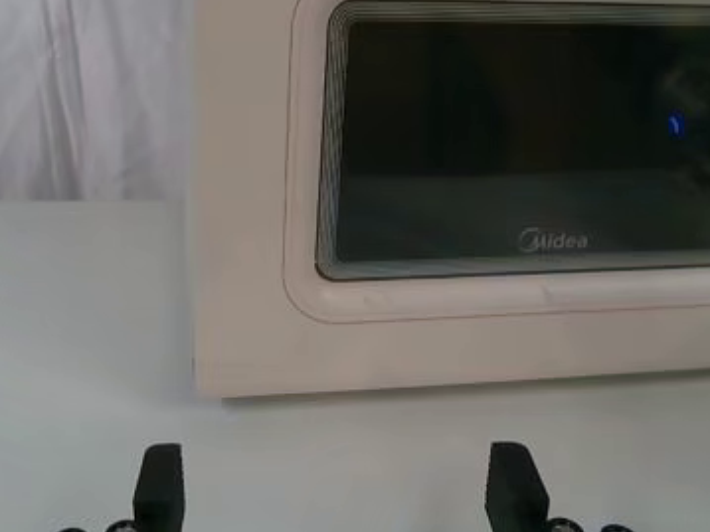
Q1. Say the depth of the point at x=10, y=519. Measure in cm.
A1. 31.3 centimeters

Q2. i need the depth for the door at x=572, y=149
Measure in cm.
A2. 35.7 centimeters

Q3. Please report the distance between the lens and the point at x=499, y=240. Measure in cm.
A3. 36.9 centimeters

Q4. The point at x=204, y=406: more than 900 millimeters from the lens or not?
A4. No

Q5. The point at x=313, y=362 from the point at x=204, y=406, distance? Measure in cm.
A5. 6.3 centimeters

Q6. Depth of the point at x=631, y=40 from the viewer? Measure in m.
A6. 0.336 meters

